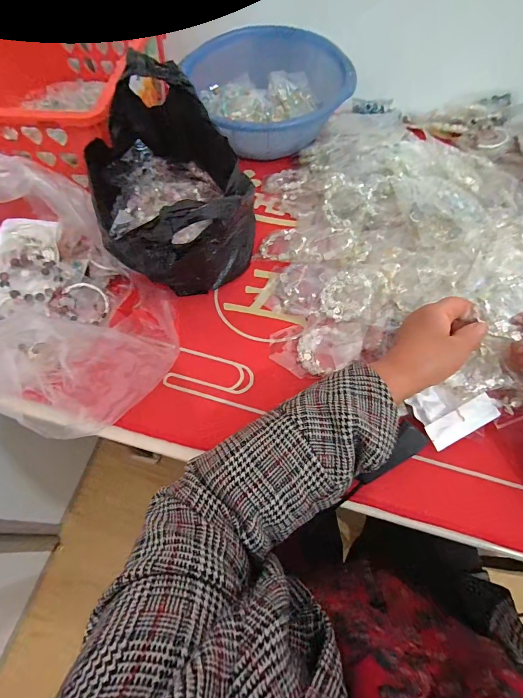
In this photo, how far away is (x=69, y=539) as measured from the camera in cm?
94.5

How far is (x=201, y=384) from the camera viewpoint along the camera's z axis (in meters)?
0.365

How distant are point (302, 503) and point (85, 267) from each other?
36.9cm

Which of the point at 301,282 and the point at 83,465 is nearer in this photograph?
the point at 301,282

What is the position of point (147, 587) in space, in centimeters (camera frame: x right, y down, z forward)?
(-6.9, 14.3, 19.9)

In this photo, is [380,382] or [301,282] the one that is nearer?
[380,382]

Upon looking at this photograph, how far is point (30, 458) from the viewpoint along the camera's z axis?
2.807 feet

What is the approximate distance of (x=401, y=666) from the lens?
0.190 m

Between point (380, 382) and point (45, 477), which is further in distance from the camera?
point (45, 477)

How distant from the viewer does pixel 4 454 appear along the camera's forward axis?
0.781 metres

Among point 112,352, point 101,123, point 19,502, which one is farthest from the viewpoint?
point 19,502

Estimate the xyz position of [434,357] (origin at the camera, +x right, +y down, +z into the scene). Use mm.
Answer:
(155, 7, 295)

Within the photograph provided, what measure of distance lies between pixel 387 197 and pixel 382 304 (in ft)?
0.571

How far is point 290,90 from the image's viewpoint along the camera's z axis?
531mm

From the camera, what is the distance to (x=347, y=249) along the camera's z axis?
1.344 feet

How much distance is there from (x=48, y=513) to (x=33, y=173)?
90.7 centimetres

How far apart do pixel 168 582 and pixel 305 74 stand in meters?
0.696

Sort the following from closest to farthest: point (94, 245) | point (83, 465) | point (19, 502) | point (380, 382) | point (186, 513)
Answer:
1. point (186, 513)
2. point (380, 382)
3. point (94, 245)
4. point (19, 502)
5. point (83, 465)

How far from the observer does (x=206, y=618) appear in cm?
19.2

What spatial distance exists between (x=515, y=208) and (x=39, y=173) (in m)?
0.562

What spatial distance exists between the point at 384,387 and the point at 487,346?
15.0 centimetres

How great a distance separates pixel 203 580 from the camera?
0.208 m

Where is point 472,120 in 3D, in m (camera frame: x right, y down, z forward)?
(0.352, -0.381, 0.550)
